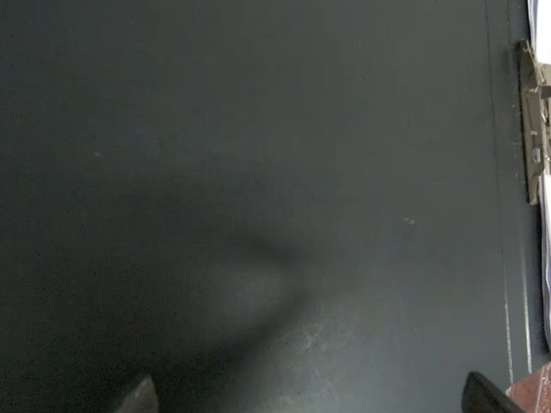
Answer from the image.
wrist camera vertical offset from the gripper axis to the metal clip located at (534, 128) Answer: 4.2 centimeters up
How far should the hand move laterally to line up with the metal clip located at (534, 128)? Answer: 15.2 centimeters right
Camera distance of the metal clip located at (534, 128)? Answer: 20.6 centimeters
